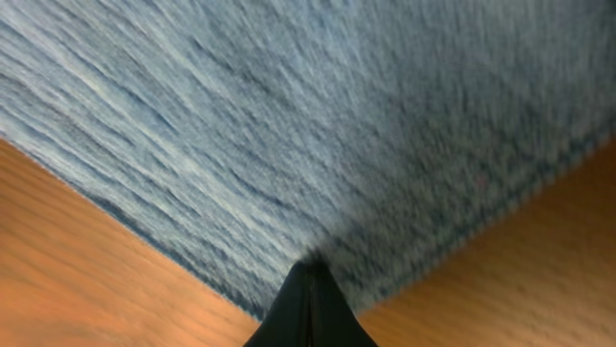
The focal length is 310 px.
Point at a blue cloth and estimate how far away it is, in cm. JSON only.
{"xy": [285, 130], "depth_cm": 7.9}
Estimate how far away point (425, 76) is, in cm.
6.8
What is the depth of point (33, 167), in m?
0.103
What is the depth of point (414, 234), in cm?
8.5
